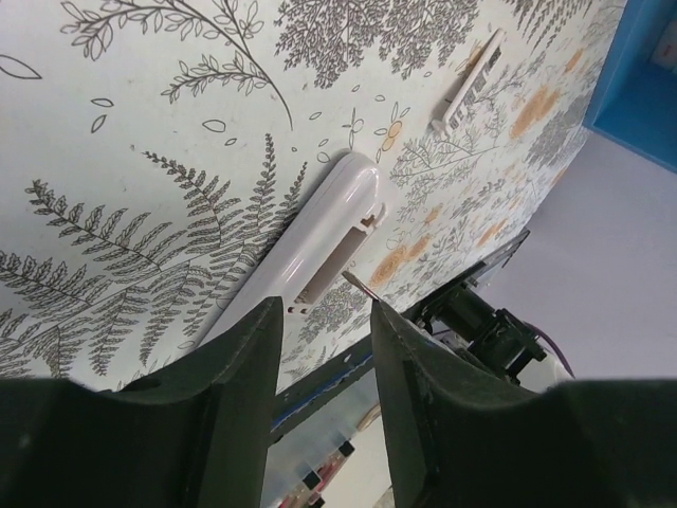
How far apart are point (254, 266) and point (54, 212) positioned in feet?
0.305

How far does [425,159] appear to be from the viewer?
25.0 centimetres

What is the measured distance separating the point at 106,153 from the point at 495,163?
32.8 cm

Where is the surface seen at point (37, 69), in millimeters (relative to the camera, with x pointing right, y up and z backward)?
(-61, 39, -85)

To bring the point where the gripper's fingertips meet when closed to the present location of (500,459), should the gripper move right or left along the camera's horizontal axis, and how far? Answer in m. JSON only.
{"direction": "right", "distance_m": 0.020}

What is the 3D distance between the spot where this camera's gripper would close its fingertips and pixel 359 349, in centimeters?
31.2

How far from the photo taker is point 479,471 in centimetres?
5.1

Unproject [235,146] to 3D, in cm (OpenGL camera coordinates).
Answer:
(-3.1, 3.7, -13.7)

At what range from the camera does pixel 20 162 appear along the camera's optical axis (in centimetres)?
9.3

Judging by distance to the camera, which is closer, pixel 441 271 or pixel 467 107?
pixel 467 107

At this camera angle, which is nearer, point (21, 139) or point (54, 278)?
point (21, 139)

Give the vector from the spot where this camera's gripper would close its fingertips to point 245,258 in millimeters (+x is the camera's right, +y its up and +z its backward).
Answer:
(-35, 18, -32)

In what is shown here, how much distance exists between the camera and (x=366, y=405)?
76.8cm

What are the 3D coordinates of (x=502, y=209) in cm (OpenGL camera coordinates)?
(20.9, 5.9, -50.1)

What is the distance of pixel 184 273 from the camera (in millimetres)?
159

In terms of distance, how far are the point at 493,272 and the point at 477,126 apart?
56.8 cm

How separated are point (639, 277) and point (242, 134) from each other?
30.25 inches

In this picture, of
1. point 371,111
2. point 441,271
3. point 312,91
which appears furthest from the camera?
point 441,271

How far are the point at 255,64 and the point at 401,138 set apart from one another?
10.8cm

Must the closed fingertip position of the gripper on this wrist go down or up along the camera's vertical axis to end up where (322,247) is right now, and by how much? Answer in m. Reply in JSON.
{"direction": "up", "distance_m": 0.023}

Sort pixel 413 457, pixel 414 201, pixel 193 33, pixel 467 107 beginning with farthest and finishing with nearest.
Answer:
pixel 414 201, pixel 467 107, pixel 193 33, pixel 413 457

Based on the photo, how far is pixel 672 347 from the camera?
2.208 ft

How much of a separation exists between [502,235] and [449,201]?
338 millimetres

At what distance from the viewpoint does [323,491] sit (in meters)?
0.994

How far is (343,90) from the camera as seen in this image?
0.515 feet

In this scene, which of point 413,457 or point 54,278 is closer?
point 413,457

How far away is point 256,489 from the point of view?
3.96 inches
